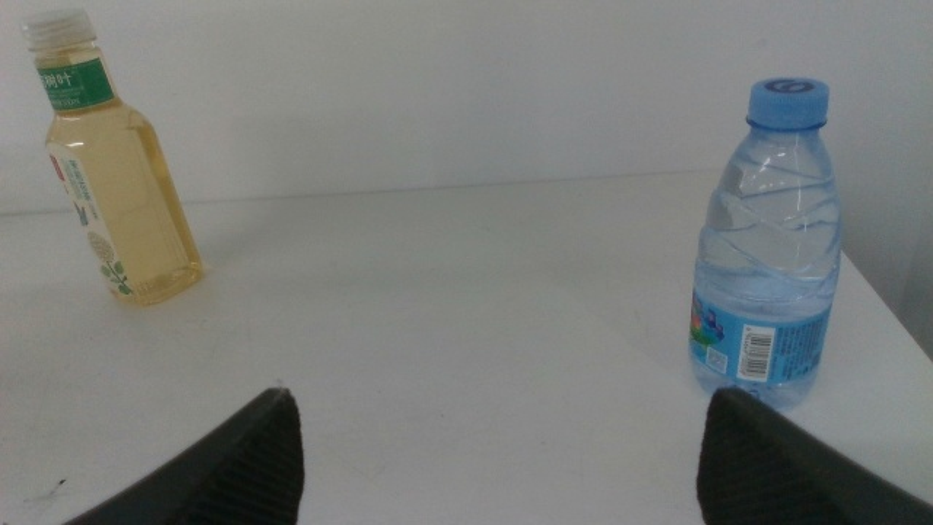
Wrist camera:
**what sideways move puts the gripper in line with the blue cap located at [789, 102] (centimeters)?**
It's 12.6 cm to the right.

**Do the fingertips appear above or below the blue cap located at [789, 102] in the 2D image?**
The fingertips appear below the blue cap located at [789, 102] in the 2D image.

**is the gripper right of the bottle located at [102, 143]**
Yes.

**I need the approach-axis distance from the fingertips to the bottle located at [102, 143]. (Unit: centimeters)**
Around 33.7 cm forward.

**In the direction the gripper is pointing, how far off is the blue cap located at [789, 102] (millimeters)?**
It's 179 mm.

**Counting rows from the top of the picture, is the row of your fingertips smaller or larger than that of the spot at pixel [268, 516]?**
The row number is smaller for the fingertips.

